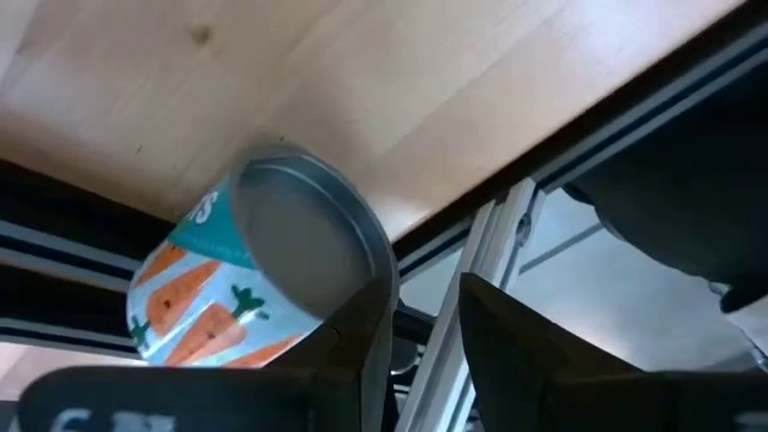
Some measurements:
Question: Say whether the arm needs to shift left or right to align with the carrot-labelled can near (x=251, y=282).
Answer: left

